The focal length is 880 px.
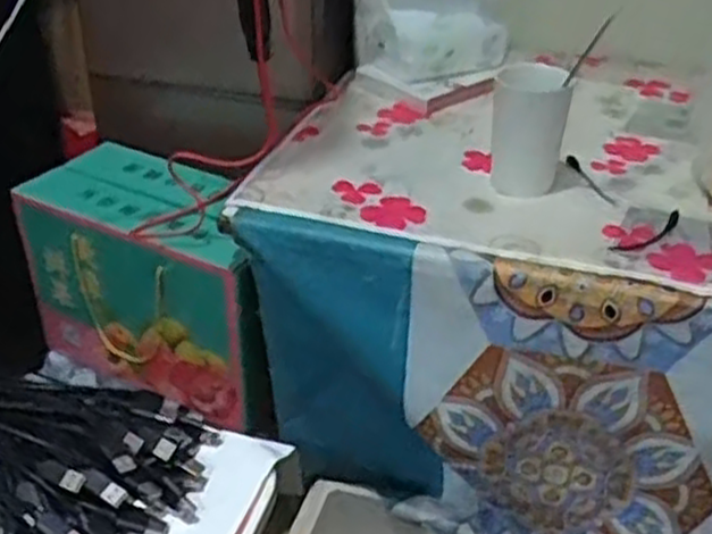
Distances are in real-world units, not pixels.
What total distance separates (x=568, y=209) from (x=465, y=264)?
15.3 cm

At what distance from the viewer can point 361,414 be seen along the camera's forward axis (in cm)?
102.3

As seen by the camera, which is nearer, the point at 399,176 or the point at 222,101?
the point at 399,176

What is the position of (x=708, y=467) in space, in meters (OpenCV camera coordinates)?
(0.340, 0.194, 0.846)

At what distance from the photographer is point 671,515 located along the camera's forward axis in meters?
0.88

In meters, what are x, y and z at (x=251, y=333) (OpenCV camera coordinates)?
(-0.114, 0.073, 0.973)

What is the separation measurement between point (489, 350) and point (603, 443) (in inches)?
5.92

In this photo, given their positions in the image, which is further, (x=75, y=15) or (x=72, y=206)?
(x=75, y=15)

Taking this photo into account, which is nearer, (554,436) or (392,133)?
(554,436)

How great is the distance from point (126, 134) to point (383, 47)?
15.34 inches

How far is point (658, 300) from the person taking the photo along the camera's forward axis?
0.78 metres

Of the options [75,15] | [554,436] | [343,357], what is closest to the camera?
[554,436]

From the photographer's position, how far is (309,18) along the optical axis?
102.5cm

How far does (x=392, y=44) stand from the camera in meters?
1.09

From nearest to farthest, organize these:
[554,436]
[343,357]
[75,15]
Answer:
[554,436] → [343,357] → [75,15]

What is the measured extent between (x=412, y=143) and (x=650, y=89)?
0.39m

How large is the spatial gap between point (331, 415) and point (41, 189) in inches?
16.91

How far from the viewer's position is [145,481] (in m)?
0.57

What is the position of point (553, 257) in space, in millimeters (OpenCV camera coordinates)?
(184, -9, 820)

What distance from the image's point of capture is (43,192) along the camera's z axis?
103.4 centimetres

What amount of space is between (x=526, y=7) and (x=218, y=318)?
64.6 cm

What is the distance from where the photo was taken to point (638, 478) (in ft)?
2.86

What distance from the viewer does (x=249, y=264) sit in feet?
3.01
